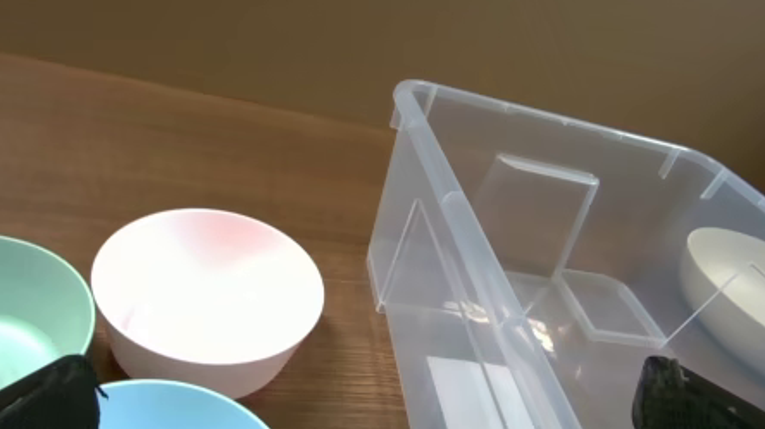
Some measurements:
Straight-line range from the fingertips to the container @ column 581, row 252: 42.8cm.
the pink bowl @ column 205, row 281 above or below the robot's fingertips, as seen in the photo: Above.
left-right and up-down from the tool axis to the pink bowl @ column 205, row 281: Left: 10.1cm, then down: 13.2cm.
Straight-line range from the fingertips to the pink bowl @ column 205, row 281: 27.0cm.
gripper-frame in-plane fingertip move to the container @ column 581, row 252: Right: 18.2cm, then down: 19.1cm.
